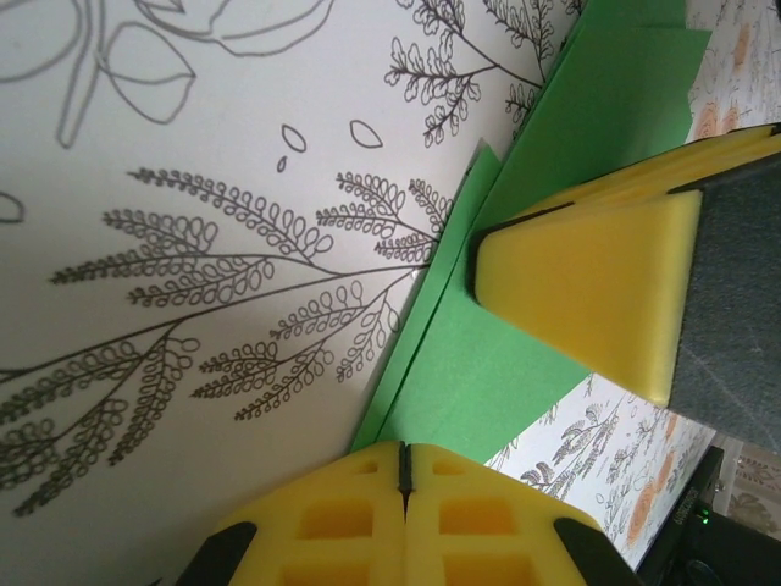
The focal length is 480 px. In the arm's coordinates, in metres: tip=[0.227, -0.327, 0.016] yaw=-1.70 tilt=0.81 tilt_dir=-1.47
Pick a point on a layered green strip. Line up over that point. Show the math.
Layered green strip: at (487, 355)
Going straight down, the gripper lands at: (391, 460)
Error right in the picture ≈ 0.031 m
Error up in the picture ≈ 0.014 m
Picture right, in the arm's axes = (cos(yaw), sin(yaw)) = (cos(-1.70), sin(-1.70)) = (-0.129, -0.992)
Picture up, in the arm's axes = (-sin(yaw), cos(yaw)) = (0.992, -0.129)
Move = error right · picture right + error up · picture up = 0.031 · (-0.129, -0.992) + 0.014 · (0.992, -0.129) = (0.010, -0.033) m
New position = tip + move = (0.227, -0.327) + (0.010, -0.033) = (0.237, -0.360) m
Distance to move = √(0.010² + (-0.033)²) = 0.034 m
Lined up before the move (within 0.02 m)? 0.034 ≥ 0.02, so no
